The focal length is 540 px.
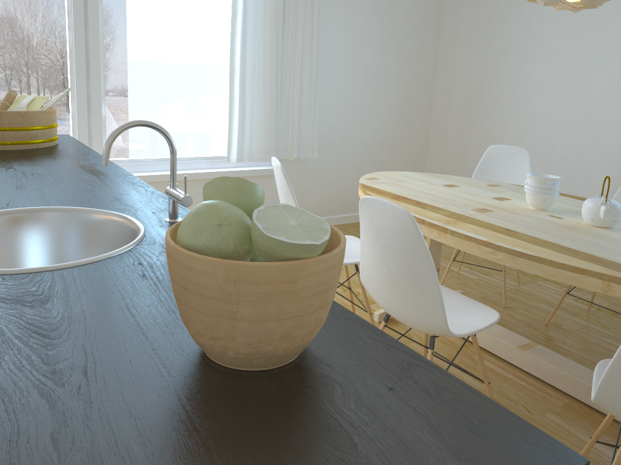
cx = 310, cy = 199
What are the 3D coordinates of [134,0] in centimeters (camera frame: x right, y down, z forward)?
(-115, -129, 349)

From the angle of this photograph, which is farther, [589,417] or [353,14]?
[353,14]

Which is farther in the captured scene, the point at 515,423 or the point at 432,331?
the point at 432,331

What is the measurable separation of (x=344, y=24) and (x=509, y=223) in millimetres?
2665

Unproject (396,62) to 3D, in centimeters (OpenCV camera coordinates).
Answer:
(76, -120, 472)

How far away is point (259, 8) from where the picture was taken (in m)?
3.79

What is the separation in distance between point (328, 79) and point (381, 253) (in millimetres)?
2825

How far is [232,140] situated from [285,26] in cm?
93

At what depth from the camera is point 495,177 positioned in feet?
11.6

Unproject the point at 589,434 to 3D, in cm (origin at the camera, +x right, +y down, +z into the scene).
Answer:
(106, 90, 205)

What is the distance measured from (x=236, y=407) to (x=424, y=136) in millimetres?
4800

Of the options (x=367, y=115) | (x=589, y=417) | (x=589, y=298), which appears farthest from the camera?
(x=367, y=115)

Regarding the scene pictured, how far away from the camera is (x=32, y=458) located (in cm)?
44

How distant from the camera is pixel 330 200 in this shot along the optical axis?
4.64 meters

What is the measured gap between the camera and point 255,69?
12.7 ft

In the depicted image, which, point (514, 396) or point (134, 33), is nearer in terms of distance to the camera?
point (514, 396)

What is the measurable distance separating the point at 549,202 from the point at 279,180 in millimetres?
1229

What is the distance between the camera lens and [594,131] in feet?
12.6

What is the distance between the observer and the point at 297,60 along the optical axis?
4.06 meters

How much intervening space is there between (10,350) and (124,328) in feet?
0.41

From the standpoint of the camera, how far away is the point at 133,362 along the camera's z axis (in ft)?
1.95

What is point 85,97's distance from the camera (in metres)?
3.42

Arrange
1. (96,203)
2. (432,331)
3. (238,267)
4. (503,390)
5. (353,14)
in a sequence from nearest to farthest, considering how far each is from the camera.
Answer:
1. (238,267)
2. (96,203)
3. (432,331)
4. (503,390)
5. (353,14)
